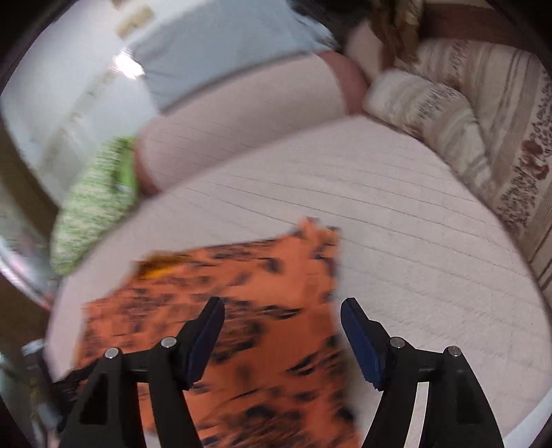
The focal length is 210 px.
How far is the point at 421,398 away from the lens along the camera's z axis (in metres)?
0.111

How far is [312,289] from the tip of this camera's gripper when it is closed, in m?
0.078

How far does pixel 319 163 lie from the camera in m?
0.369

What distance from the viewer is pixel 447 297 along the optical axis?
0.156m

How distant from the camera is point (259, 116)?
0.504 meters

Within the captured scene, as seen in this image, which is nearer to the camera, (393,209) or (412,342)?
(412,342)

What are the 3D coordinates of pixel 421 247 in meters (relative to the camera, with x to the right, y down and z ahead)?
(0.157, 0.006, 0.201)

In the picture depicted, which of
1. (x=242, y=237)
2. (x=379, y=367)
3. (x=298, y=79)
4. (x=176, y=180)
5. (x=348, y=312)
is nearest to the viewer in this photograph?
(x=379, y=367)

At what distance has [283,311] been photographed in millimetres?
193

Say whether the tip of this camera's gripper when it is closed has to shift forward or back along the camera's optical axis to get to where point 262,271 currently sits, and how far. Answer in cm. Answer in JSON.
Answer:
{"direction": "forward", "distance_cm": 10.3}

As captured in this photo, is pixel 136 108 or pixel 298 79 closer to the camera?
pixel 298 79

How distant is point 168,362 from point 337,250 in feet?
0.700

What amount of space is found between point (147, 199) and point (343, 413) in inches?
28.96

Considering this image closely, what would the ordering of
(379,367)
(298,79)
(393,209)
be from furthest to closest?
(298,79), (393,209), (379,367)

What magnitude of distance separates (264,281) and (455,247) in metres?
0.222

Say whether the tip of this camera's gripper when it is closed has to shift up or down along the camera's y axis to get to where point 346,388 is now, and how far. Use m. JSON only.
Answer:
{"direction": "down", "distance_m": 0.088}

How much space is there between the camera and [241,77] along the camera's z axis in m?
0.477

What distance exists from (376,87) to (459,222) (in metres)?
0.419

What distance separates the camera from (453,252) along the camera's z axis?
0.180 metres

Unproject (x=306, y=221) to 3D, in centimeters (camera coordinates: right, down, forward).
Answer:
(3.0, -2.6, 26.0)

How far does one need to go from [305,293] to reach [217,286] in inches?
4.08

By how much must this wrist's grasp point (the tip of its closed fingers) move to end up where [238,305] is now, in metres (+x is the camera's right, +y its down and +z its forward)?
(-0.045, 0.028, 0.081)

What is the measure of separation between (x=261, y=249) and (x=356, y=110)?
1.667 ft

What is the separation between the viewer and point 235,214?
0.350 metres

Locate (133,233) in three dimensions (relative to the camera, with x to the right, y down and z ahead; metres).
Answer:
(-0.384, -0.024, 0.457)

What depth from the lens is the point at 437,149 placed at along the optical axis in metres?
0.282

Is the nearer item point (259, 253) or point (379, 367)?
point (379, 367)
